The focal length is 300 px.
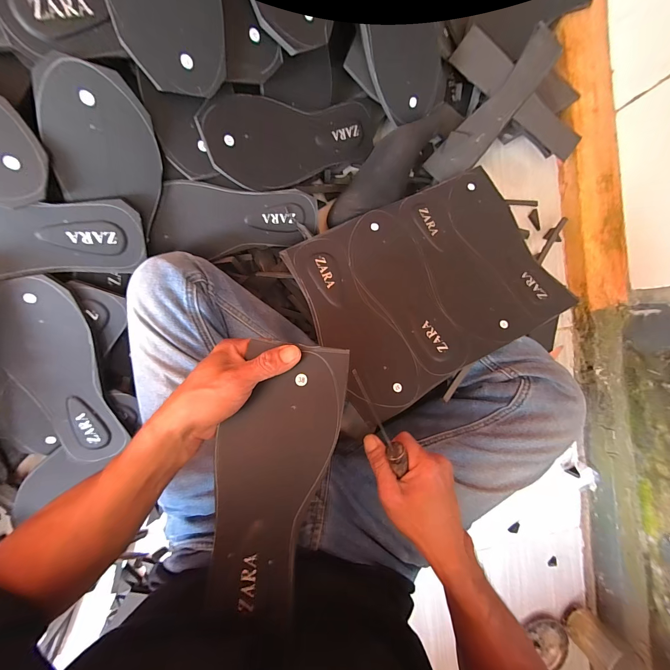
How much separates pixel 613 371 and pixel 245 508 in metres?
0.67

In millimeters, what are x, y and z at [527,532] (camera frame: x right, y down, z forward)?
(366, 375, 571)

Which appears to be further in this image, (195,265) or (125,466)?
(195,265)

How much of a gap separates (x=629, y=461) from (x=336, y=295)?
626 millimetres

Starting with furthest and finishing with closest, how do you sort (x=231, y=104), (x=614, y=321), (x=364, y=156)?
(x=614, y=321), (x=364, y=156), (x=231, y=104)

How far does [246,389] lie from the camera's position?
247 millimetres

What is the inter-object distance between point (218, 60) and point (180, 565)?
564 mm

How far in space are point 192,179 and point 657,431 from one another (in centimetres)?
81.4

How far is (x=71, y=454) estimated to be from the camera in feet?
1.33

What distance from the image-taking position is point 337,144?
1.446 ft

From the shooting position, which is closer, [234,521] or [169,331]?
[234,521]

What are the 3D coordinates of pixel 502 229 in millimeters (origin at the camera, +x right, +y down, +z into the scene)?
(248, -156, 444)

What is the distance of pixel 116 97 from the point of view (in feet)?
0.98

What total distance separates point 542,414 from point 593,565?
49.3cm

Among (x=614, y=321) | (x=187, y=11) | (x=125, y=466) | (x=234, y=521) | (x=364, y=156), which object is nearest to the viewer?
(x=125, y=466)

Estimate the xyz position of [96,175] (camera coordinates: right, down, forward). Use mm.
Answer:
(-260, -173, 327)

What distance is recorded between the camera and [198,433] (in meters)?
0.26

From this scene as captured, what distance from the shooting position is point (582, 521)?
1.942 ft

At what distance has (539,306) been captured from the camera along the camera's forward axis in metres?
0.41

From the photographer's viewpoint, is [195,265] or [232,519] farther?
[195,265]

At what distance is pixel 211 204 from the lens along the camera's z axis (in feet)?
1.28

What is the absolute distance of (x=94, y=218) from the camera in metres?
0.34

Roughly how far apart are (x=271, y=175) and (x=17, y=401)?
17.15 inches
